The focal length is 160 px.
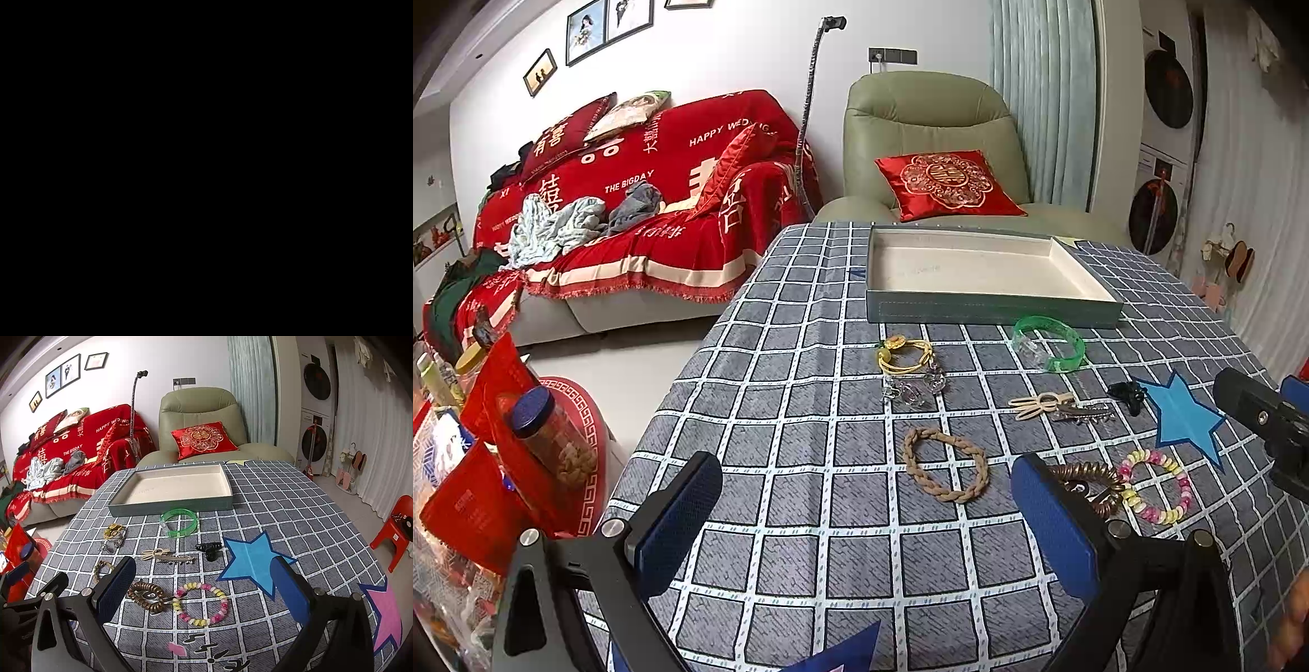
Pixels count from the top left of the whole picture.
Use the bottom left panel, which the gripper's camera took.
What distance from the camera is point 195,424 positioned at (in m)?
1.206

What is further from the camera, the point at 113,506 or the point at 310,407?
the point at 310,407

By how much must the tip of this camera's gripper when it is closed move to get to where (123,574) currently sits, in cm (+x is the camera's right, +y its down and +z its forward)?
(-5.0, 0.2, -4.5)

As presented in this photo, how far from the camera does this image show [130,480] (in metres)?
0.462

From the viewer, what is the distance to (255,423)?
119.9 cm

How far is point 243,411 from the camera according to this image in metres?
1.303

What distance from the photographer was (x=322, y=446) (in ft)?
4.900

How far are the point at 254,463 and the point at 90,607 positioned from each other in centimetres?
63.9

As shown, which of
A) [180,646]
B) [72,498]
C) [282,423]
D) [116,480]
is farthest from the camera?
[282,423]

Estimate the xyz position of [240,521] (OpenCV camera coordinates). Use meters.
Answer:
(0.078, 0.017, 0.315)

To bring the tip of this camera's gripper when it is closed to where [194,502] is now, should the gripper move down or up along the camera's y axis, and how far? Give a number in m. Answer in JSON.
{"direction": "up", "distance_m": 0.056}

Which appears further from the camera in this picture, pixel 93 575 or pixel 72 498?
pixel 72 498

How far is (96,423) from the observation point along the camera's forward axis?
1.226 m

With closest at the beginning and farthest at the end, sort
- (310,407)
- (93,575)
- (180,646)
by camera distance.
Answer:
(180,646), (93,575), (310,407)

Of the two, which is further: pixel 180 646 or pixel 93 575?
pixel 93 575

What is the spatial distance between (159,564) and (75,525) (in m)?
0.294

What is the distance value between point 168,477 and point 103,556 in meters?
0.324

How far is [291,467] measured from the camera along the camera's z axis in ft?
1.811

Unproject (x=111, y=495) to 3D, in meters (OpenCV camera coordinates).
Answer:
(-0.289, -0.055, 0.446)

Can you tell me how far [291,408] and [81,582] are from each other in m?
1.615

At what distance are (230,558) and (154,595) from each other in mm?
129

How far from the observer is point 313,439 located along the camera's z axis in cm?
120.7

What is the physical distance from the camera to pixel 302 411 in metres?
1.238

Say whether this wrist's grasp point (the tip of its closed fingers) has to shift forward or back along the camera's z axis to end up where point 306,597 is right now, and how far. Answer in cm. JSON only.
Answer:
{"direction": "back", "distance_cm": 7.3}

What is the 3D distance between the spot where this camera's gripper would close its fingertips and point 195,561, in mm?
121

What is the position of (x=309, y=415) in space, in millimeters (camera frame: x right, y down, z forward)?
(1230, -1109, 1259)

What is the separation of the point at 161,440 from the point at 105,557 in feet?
4.079
